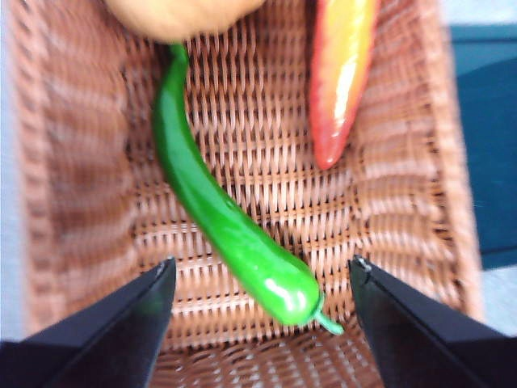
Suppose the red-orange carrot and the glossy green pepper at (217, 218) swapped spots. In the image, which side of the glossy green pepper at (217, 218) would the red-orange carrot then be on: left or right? left
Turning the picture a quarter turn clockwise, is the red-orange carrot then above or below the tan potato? below
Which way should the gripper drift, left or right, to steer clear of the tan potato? right
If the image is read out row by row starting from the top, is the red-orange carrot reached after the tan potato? yes
